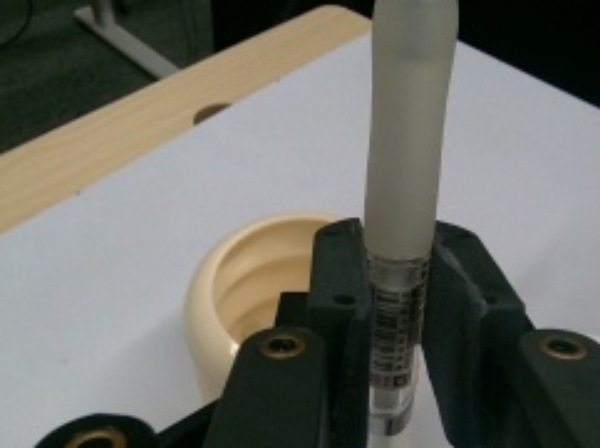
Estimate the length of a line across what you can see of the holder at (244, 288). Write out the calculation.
Actual size ≈ 7.9 cm
Opposite edges: (192, 348), (306, 214)
Size in pixels = √((306 − 192)² + (348 − 214)²) = 176 px
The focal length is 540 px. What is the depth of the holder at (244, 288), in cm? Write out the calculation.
Depth = focal length × actual size / size in pixels = 540 × 7.9 / 176 = 24.2 cm
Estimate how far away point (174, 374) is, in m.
0.297
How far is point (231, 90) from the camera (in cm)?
49.6
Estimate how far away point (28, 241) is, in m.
0.344
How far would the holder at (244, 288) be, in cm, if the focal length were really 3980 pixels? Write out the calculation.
Depth = focal length × actual size / size in pixels = 3980 × 7.9 / 176 = 178.6 cm
